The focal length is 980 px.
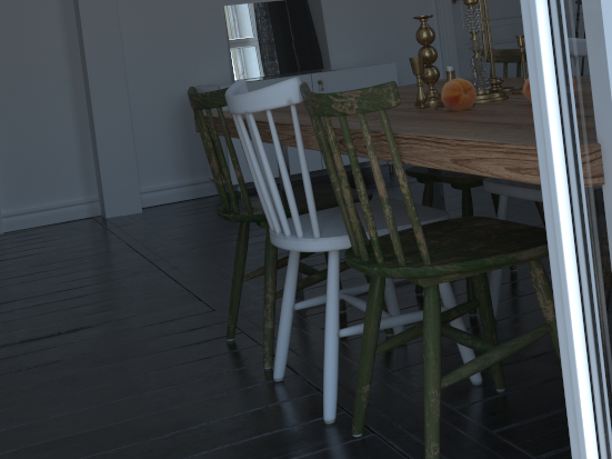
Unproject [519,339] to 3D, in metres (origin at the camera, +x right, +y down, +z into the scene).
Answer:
(0.45, 0.23, 2.12)

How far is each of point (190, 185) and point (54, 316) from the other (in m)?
2.68

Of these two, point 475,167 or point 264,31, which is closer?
point 475,167

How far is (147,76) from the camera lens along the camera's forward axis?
20.8 ft

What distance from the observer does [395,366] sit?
110 inches

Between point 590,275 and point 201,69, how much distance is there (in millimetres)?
9428

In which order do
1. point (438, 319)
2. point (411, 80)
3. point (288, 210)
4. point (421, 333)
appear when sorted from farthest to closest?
1. point (411, 80)
2. point (288, 210)
3. point (421, 333)
4. point (438, 319)

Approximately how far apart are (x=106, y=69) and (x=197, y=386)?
3.58 meters

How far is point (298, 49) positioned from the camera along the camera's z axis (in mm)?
6625

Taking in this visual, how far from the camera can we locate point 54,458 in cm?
252

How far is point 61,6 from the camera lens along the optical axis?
6080 mm

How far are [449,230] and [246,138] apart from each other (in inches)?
22.6

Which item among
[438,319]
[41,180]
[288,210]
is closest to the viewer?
[438,319]

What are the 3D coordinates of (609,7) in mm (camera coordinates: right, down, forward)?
(4715, -3414, 14652)

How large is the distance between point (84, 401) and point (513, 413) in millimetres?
1222

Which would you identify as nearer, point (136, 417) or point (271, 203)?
point (271, 203)

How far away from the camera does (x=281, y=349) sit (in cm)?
279

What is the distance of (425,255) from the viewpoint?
2.01 metres

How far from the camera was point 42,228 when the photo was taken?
6.13 metres

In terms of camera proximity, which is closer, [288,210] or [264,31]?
[288,210]

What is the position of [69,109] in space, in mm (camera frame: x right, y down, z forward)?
(-1479, -754, 6187)

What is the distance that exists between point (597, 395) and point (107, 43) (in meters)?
4.24

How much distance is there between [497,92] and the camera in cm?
251
